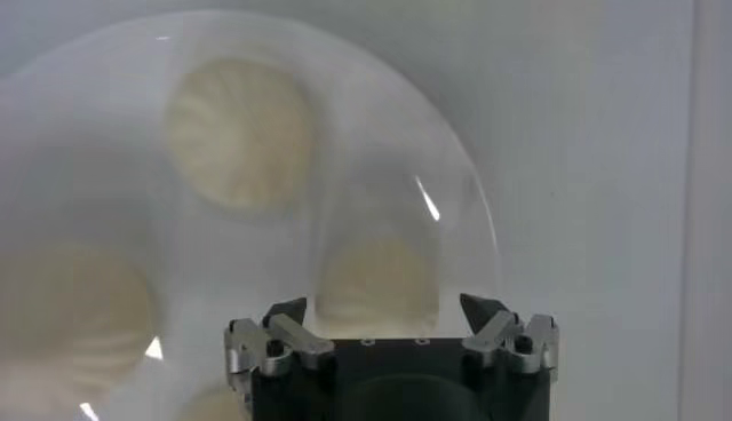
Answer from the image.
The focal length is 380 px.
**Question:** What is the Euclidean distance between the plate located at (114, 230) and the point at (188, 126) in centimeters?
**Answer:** about 7.0 centimetres

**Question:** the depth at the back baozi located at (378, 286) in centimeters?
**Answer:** about 25.3 centimetres

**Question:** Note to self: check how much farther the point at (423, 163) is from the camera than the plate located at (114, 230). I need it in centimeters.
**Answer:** about 4.6 centimetres

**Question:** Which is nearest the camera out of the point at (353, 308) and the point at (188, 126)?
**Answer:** the point at (188, 126)

